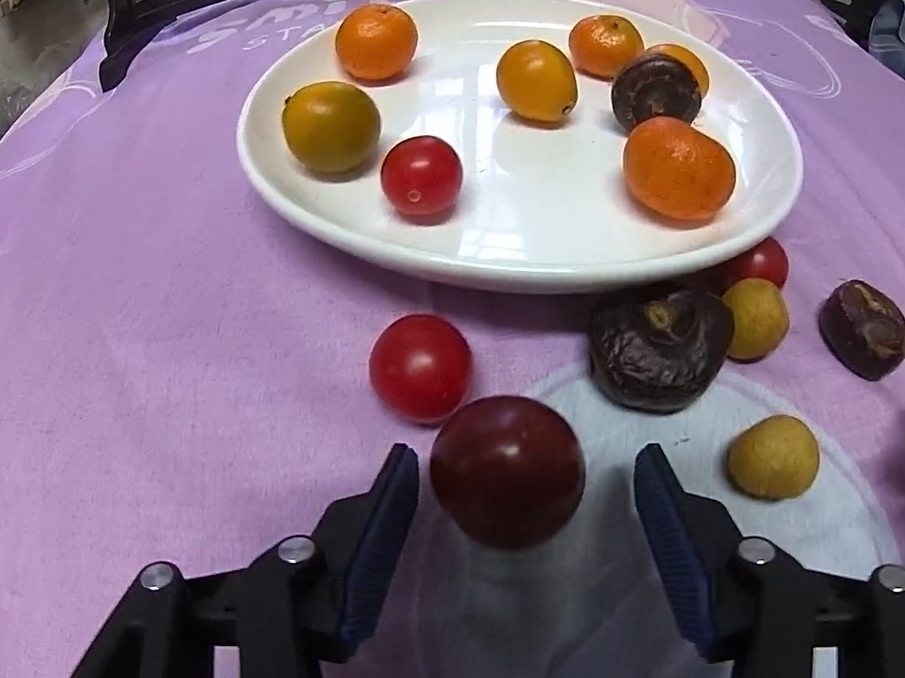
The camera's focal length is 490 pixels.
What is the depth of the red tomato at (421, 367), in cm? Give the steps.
Actual size ≈ 2.8 cm
Edge pixels: (391, 408), (453, 326)
Size in the image = √((453 - 391)² + (408 - 326)²) = 103 px
Depth = focal length × actual size / size in the image = 490 × 2.8 / 103 = 13.3 cm
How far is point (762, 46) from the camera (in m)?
0.317
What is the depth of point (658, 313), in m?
0.145
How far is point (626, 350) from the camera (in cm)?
13.7
